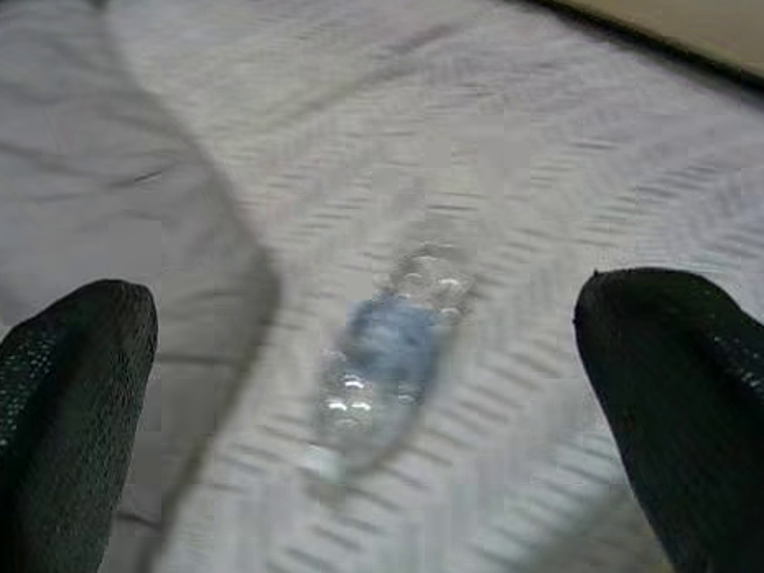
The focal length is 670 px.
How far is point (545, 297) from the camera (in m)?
0.47
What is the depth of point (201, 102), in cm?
72.9
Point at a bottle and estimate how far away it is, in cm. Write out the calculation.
Position in the image: (379, 369)
Endpoints: (339, 335), (432, 382)
Span in the image = sqrt((432 - 339)^2 + (382 - 335)^2) = 104 px
Actual span: about 6.6 cm
Depth = focal length * actual span / span in the image = 670 * 6.6 / 104 = 42.5 cm
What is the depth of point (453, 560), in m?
0.36
